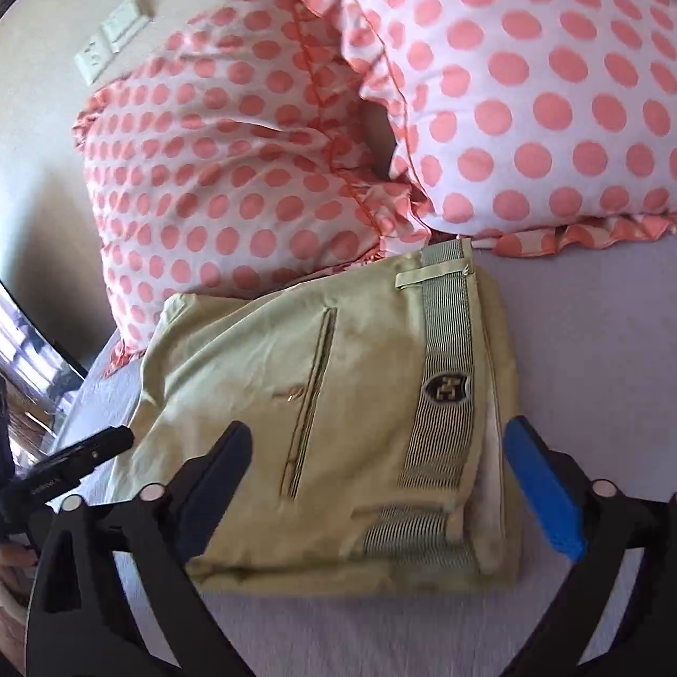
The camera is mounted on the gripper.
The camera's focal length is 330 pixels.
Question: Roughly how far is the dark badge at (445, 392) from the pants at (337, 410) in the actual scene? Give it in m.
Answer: Best guess: 0.057 m.

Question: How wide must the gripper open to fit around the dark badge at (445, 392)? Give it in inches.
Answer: Best guess: 0.8 in.

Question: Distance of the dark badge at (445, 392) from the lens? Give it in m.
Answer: Maybe 0.157 m.

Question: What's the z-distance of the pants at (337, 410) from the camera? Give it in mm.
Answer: Depth: 170 mm.

